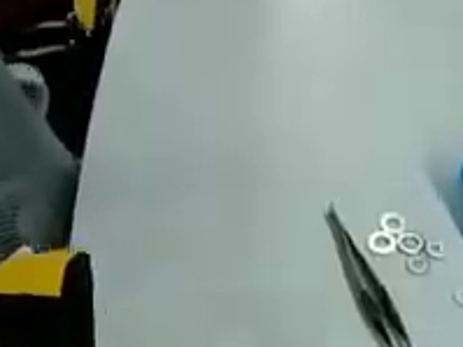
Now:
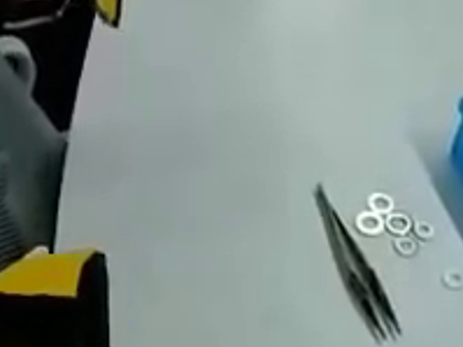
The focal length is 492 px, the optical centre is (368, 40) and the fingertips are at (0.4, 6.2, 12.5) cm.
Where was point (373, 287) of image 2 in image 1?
[384, 305]
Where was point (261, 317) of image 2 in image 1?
[271, 336]
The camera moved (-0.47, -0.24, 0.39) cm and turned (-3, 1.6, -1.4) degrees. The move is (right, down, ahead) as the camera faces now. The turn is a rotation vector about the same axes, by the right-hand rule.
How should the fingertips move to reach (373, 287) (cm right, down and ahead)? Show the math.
Same point in image 1: (384, 305)
Lens distortion: too large to triangulate
Depth ≈ 27.1 cm
Right of the camera ≈ 0.3 cm
Down from the camera ≈ 15.0 cm
From the fingertips = (right, down, depth) − fingertips = (0.3, 15.0, 27.1) − (0.4, 6.2, 12.5) = (-0.1, 8.8, 14.6) cm
Would the fingertips close on that exact spot? no
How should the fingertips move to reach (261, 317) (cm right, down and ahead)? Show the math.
Same point in image 1: (271, 336)
Lens distortion: too large to triangulate
Depth ≈ 23.9 cm
Right of the camera ≈ -5.9 cm
Down from the camera ≈ 15.5 cm
From the fingertips = (right, down, depth) − fingertips = (-5.9, 15.5, 23.9) − (0.4, 6.2, 12.5) = (-6.3, 9.3, 11.4) cm
Would the fingertips close on that exact spot? no
